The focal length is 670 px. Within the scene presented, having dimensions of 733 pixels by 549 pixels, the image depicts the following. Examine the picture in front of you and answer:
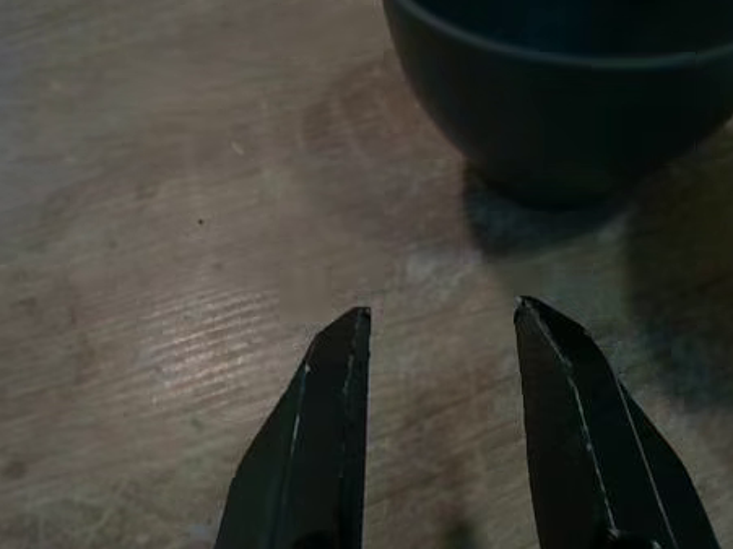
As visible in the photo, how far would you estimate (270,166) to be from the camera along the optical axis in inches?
7.77

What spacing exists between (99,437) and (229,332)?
3.6 centimetres

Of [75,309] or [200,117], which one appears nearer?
[75,309]

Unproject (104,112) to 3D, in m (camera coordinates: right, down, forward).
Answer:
(-0.086, -0.054, 0.220)

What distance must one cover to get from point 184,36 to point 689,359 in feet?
0.663

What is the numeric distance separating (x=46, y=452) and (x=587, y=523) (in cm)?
12.1

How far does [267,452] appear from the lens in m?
0.077

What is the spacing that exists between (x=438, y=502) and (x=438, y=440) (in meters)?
0.013

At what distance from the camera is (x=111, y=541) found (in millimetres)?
136

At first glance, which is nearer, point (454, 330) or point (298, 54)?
point (454, 330)

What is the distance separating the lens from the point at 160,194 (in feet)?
0.637

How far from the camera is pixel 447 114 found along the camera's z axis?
0.147 m

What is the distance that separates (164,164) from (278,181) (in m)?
0.037

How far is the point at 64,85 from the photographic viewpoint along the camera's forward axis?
23.1 cm

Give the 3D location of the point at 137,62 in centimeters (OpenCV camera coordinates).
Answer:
(-8.2, -7.6, 23.7)

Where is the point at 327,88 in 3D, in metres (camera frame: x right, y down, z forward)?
(-0.013, -0.062, 0.218)

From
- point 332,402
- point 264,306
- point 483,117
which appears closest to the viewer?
point 332,402

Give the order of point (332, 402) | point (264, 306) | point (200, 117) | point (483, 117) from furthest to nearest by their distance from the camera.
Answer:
point (200, 117), point (264, 306), point (483, 117), point (332, 402)

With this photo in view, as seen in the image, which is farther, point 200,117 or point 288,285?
point 200,117

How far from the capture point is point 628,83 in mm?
115

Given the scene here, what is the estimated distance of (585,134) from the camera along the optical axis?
130 millimetres

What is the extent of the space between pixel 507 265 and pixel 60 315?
0.372ft

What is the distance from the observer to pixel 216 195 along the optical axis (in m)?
0.192
